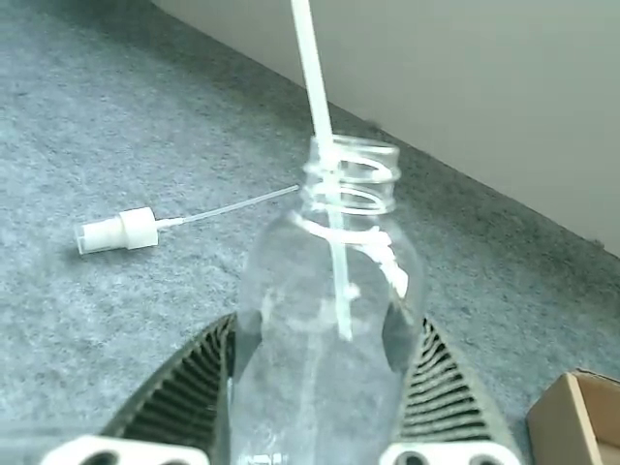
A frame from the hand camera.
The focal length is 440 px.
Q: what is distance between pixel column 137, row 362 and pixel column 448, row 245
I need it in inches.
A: Around 9.2 inches, point to point.
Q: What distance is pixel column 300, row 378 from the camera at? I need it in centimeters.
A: I'd estimate 10.4 centimeters.
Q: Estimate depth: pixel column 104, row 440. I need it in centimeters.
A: Close to 6.8 centimeters.
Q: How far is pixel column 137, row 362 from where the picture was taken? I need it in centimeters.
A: Estimated at 20.4 centimeters.
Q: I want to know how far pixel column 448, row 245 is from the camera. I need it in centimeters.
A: The depth is 34.0 centimeters.
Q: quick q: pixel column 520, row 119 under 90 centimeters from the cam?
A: yes
